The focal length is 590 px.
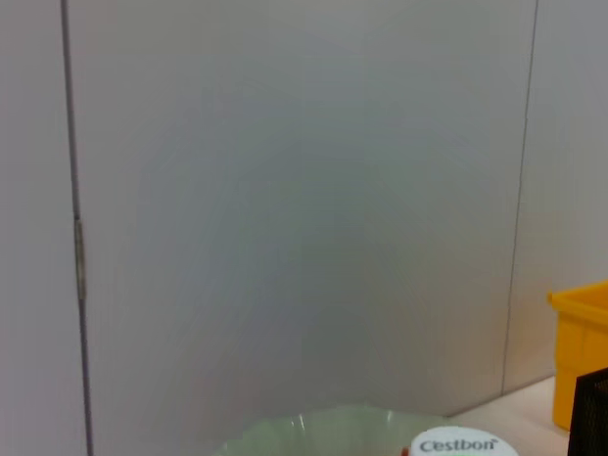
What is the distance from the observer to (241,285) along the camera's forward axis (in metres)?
0.395

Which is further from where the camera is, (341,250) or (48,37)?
(341,250)

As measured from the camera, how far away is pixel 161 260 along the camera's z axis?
36.1 centimetres

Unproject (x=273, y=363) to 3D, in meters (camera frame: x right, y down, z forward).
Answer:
(-0.022, 0.096, 0.423)

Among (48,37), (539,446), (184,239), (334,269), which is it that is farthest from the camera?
(539,446)

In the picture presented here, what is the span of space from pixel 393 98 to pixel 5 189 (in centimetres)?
26.6

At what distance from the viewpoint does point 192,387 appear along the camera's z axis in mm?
391

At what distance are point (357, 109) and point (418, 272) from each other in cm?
15.0

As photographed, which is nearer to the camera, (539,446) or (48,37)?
(48,37)

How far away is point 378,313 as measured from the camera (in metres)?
0.472

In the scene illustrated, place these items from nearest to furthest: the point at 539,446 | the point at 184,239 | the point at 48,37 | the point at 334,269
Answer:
the point at 48,37, the point at 184,239, the point at 334,269, the point at 539,446

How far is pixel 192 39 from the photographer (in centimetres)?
34.4

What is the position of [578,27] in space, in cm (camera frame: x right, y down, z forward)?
(25.3, -18.5, 56.1)

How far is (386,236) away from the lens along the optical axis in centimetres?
46.1

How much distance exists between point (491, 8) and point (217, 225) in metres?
0.290

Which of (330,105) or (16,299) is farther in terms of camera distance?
(330,105)

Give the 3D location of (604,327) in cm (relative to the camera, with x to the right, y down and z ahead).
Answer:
(23.7, 7.9, 47.9)

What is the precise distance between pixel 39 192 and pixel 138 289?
8.0 cm

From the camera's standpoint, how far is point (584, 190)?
2.019 feet

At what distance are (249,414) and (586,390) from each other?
0.720ft

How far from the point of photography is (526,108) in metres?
0.537

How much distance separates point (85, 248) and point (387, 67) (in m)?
0.242

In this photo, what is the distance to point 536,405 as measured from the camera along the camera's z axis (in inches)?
22.75
